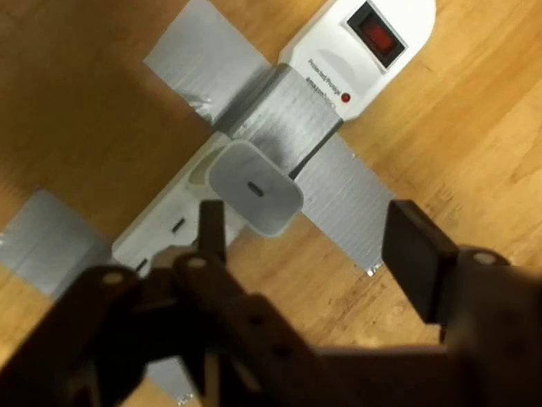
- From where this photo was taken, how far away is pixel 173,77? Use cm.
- 26.6 cm.
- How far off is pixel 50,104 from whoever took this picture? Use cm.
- 25.3 cm.
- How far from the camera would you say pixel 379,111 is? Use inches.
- 11.9 in.
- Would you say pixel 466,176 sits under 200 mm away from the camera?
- No.
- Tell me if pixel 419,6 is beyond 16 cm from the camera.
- Yes.
